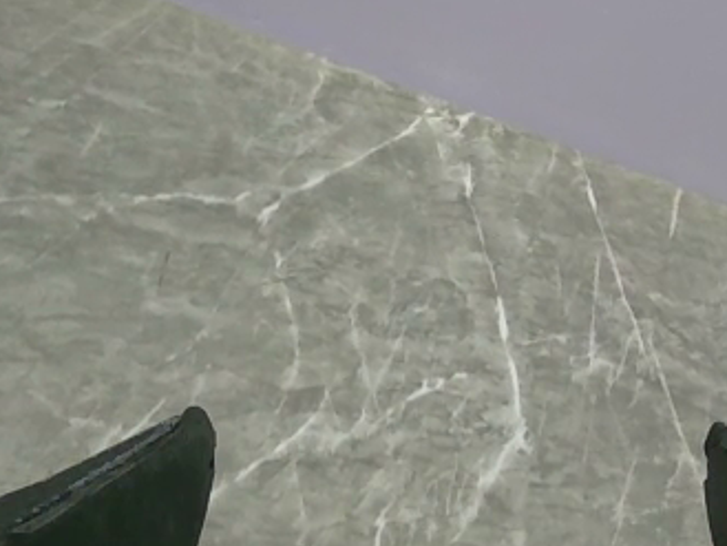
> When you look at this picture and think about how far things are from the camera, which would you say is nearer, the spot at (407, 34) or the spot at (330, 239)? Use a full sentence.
Of the spot at (407, 34) and the spot at (330, 239), the camera is closer to the spot at (330, 239).
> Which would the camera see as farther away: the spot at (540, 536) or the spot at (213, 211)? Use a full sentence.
Given the spot at (540, 536) and the spot at (213, 211), the farther one from the lens is the spot at (213, 211).
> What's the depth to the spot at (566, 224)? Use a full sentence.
From the viewpoint of this photo, the spot at (566, 224) is 57.3 cm away.
